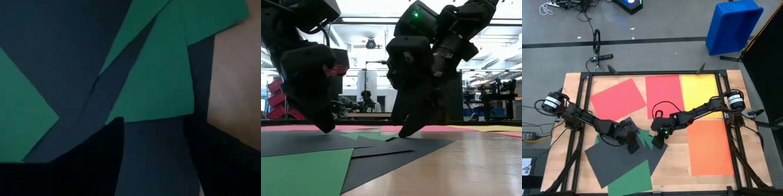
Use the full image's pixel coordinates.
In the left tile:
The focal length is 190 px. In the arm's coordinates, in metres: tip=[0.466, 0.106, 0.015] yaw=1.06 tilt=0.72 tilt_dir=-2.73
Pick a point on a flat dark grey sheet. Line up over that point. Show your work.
Flat dark grey sheet: at (153, 161)
Going straight down, the gripper lands at: (165, 122)
Gap right in the image ≈ -0.009 m
Gap up in the image ≈ -0.027 m
Image right, in the arm's axes = (cos(yaw), sin(yaw)) = (cos(1.06), sin(1.06)) = (0.489, 0.872)
Image up, in the arm's axes = (-sin(yaw), cos(yaw)) = (-0.872, 0.489)
Move = gap right * image right + gap up * image up = -0.009 * (0.489, 0.872) + (-0.027) * (-0.872, 0.489) = (0.019, -0.021) m
Target = tip + move = (0.466, 0.106) + (0.019, -0.021) = (0.485, 0.085) m
Length of the move = sqrt(0.019^2 + (-0.021)^2) = 0.028 m
Already lined up (within 0.02 m)? 0.028 >= 0.02, so no
